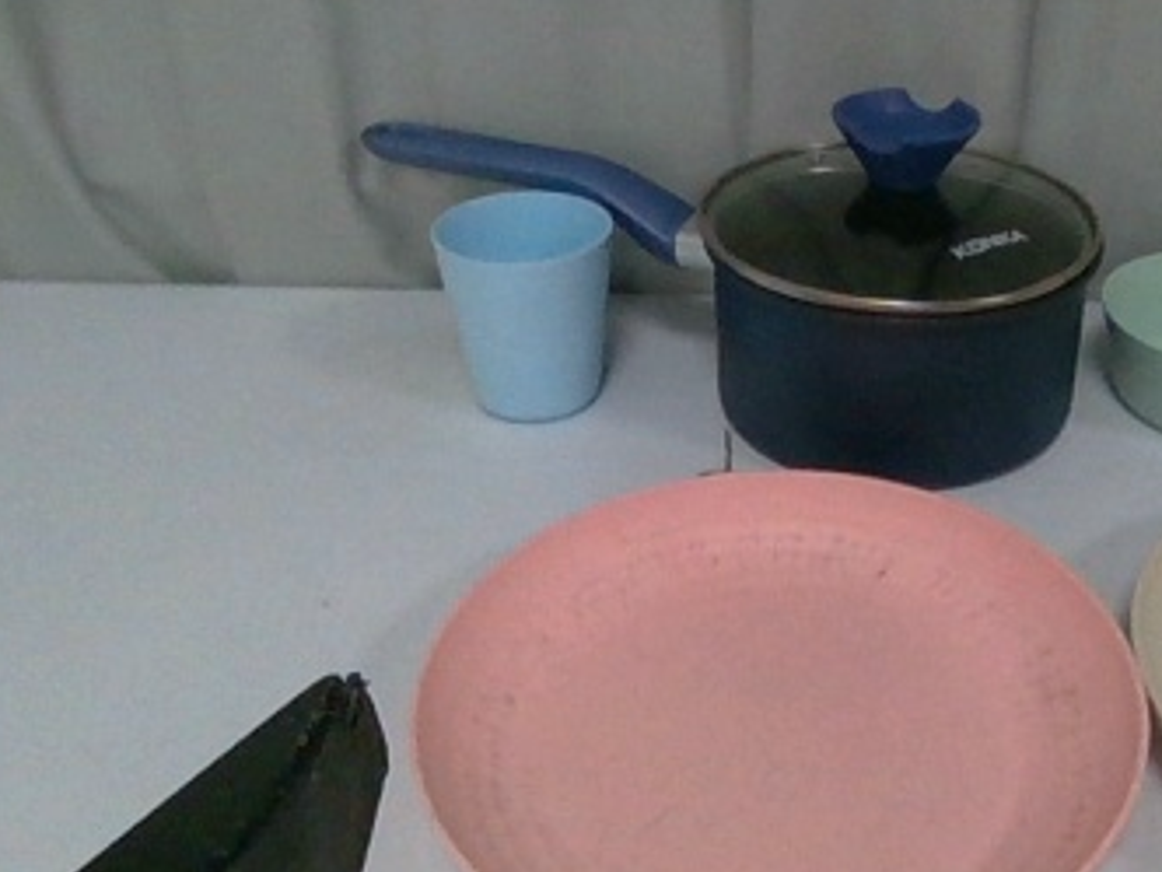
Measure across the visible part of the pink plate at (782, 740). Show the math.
Actual span ≈ 22.0 cm
Edge pixels: (414, 738), (1146, 738)
Span in pixels = 1146 − 414 = 732 px
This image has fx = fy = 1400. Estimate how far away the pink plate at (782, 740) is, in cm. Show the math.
Distance from the camera = focal length × actual span ÷ span in pixels = 1400 × 22.0 ÷ 732 = 42.1 cm
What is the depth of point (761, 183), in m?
0.61
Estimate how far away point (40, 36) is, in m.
0.64
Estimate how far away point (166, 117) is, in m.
0.66
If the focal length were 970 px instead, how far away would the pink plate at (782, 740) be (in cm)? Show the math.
Distance from the camera = focal length × actual span ÷ span in pixels = 970 × 22.0 ÷ 732 = 29.2 cm
